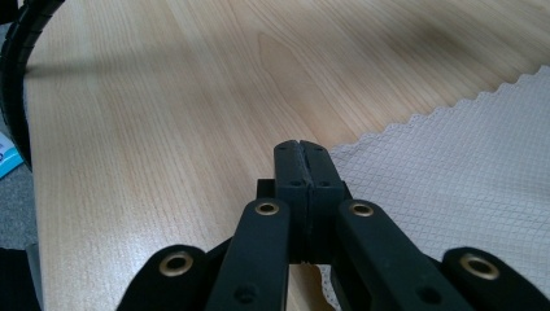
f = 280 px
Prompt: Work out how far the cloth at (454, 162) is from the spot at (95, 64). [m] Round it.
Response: approx. 0.21 m

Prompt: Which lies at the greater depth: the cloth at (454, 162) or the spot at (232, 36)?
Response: the spot at (232, 36)

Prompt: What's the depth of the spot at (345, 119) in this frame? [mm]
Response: approx. 156 mm

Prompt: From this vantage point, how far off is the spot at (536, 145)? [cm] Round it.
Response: approx. 15 cm

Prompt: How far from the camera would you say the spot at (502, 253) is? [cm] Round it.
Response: approx. 12 cm

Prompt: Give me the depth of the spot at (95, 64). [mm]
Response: approx. 166 mm

